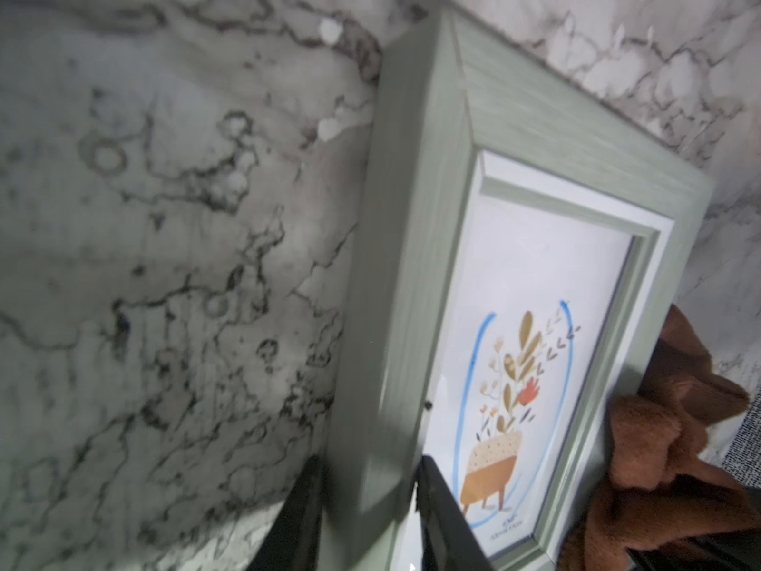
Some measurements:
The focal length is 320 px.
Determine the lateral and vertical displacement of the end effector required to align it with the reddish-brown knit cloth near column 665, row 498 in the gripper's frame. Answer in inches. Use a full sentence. In the gripper frame, pointing the fingers straight at the reddish-brown knit cloth near column 665, row 498 calls for a shift of 6.1 in right and 2.9 in down.
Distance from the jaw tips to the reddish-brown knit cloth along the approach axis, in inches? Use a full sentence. The fingertips would draw even with the reddish-brown knit cloth after a forward move of 1.4 in.
